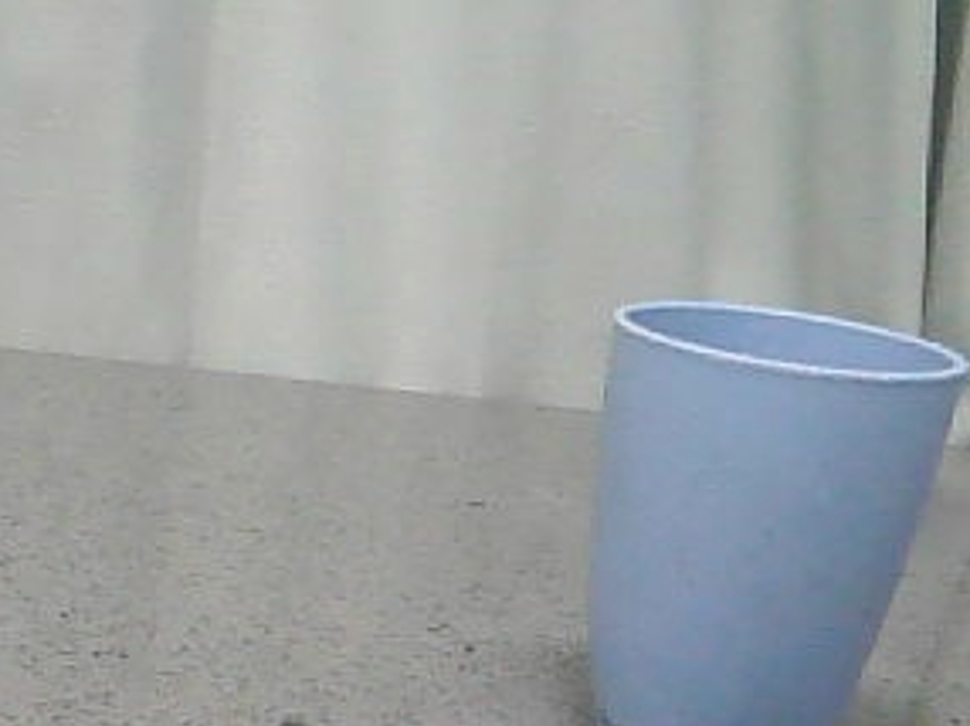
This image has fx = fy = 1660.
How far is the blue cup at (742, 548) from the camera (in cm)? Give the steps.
True size ≈ 6.9 cm
Edges: (595, 528), (904, 572)
Size in pixels = √((904 − 595)² + (572 − 528)²) = 312 px
Distance from the camera = focal length × true size ÷ size in pixels = 1660 × 6.9 ÷ 312 = 36.7 cm
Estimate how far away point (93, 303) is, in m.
0.78
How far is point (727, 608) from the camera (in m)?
0.38
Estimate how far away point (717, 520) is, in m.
0.37
